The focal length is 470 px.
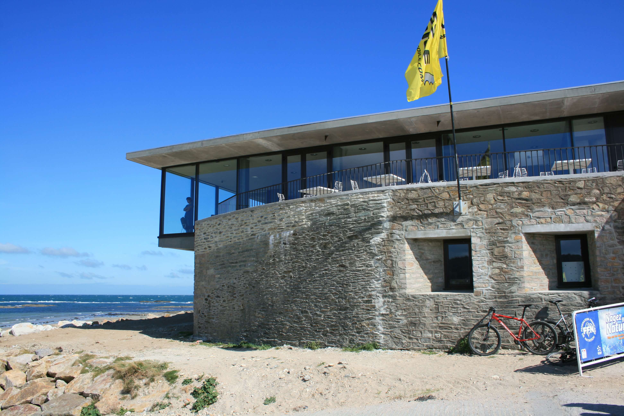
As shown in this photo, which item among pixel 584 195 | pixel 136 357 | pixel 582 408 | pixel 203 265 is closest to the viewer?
pixel 582 408

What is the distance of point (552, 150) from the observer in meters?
12.1

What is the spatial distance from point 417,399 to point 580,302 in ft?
13.7

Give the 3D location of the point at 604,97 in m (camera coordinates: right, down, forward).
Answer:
(6.99, -2.63, 11.20)

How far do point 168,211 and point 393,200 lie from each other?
913cm

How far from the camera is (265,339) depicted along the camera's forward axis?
468 inches

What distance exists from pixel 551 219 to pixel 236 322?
8.19m

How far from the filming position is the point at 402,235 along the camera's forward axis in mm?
10477

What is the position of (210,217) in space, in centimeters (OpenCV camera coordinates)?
(-318, 31, 1467)

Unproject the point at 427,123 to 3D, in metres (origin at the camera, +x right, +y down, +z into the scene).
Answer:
(3.17, -2.31, 12.84)

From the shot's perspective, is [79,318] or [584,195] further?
[79,318]

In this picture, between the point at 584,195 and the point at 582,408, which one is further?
the point at 584,195

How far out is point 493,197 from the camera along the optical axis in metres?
9.98

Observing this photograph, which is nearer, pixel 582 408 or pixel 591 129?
pixel 582 408

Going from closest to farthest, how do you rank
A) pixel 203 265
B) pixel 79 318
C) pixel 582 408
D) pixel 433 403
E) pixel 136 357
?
pixel 582 408
pixel 433 403
pixel 136 357
pixel 203 265
pixel 79 318

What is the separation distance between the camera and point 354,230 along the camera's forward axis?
10977 mm

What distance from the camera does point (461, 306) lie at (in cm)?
970

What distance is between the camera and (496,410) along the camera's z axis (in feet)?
20.1

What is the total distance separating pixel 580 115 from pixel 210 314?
1153 centimetres

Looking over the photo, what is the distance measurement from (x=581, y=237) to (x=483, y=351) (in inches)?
128

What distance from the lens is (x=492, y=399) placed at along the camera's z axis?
21.8ft

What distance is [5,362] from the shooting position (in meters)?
12.8

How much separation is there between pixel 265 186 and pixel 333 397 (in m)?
8.72
